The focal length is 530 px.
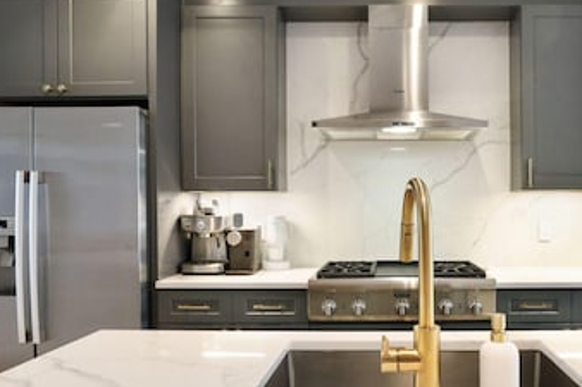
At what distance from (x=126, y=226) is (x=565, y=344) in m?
2.04

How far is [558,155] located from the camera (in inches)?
108

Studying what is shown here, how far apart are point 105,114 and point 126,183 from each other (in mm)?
334

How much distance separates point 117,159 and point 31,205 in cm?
41

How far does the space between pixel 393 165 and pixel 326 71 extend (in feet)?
2.34

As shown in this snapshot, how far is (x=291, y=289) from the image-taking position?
8.78ft

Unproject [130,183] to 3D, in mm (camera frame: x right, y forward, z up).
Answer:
(-724, 2673, 45)

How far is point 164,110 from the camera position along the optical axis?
2.91 m

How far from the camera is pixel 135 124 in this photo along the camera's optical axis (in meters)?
2.68

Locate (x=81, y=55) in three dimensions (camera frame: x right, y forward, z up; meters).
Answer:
(-1.01, 2.93, 0.69)

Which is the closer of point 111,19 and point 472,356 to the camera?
point 472,356

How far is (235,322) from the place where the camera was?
270 cm

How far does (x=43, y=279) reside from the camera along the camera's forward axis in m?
2.70

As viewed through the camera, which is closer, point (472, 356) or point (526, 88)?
point (472, 356)

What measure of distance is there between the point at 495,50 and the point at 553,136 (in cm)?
70

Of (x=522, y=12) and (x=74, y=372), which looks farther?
(x=522, y=12)

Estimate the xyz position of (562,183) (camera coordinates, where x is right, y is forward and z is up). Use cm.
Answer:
(150, 273, 6)

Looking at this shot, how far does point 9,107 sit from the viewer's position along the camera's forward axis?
9.72 feet

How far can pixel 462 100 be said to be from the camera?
3.14 meters

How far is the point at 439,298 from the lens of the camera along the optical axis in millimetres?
2518

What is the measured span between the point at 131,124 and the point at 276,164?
2.50 ft
